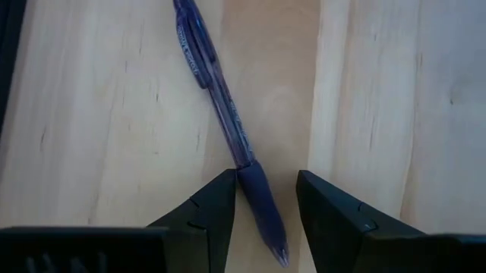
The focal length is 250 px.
is the pen on the gripper's right side
(Y/N) N
What is the remaining forward travel for the fingers to reach the pen? 1.3 cm
